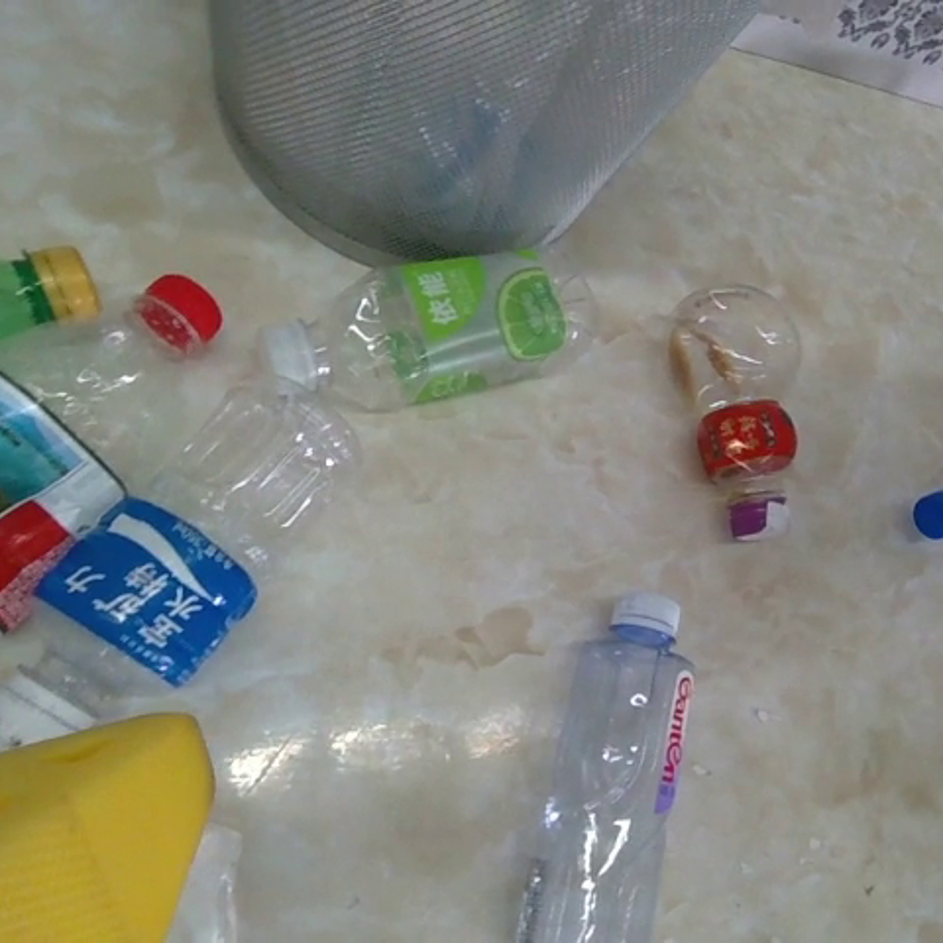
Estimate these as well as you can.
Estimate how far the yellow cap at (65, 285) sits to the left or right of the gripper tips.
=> left 0.208m
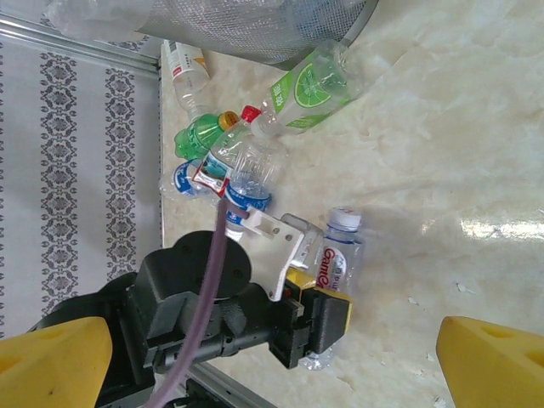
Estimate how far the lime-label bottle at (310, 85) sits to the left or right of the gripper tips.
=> right 0.042m
